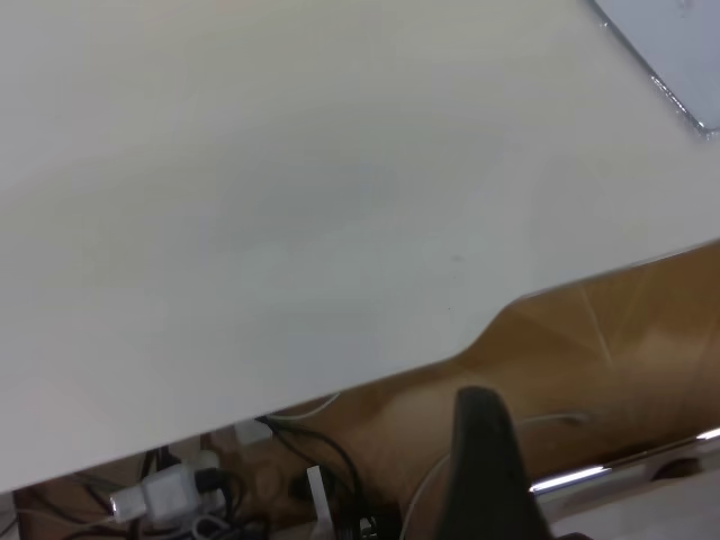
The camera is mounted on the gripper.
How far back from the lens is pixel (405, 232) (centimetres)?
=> 44.4
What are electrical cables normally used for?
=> They carry power or signals between devices.
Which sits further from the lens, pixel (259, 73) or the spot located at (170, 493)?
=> spot located at (170, 493)
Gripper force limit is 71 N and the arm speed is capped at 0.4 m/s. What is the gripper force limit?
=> The gripper force limit is 71 N.
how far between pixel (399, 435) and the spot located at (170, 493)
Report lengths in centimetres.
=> 39.4
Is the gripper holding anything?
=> no, nothing visible
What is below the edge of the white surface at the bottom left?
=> a tangle of cables and plugs
